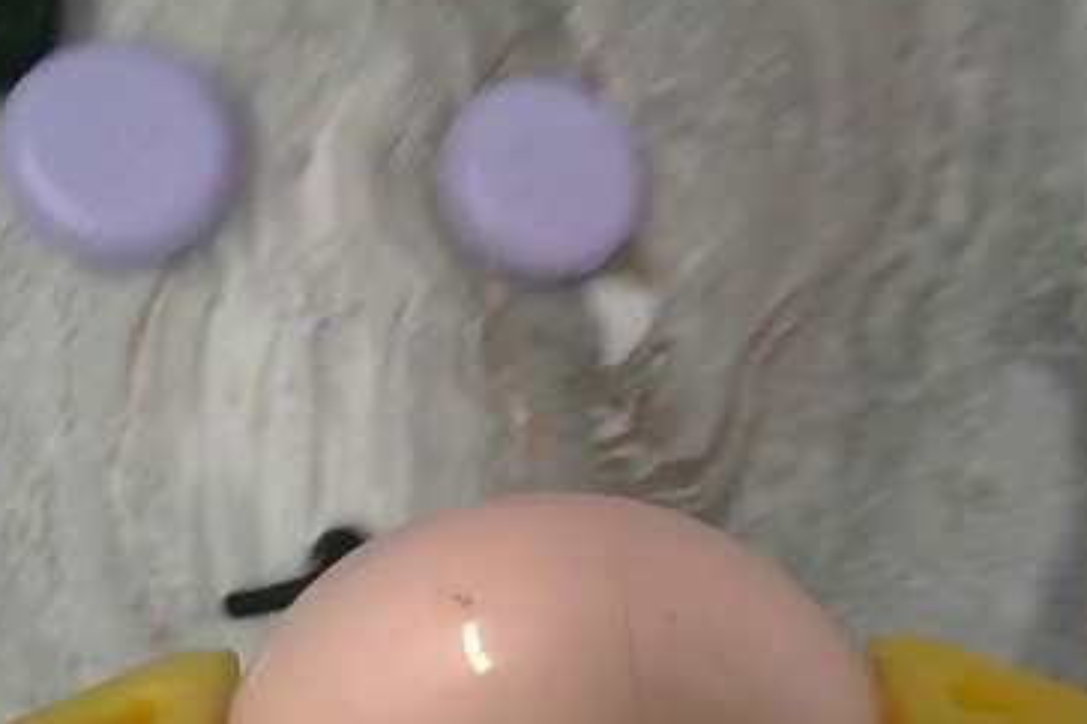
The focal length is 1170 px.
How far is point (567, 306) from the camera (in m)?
0.286
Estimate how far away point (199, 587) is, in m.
0.245
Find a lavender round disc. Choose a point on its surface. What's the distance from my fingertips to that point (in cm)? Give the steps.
Where the fingertips would meet: pixel (550, 712), depth ~ 9.3 cm
Lavender round disc: pixel (118, 133), depth ~ 24.5 cm
Forward = object depth - fingertip depth = 24.5 - 9.3 = 15.2 cm
Right of the fingertips ~ -8.9 cm
Down from the fingertips ~ -6.4 cm
Distance = sqrt(forward**2 + right**2 + down**2) = sqrt(15.2**2 + (-8.9)**2 + (-6.4)**2) = 18.7 cm
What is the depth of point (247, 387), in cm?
25.9
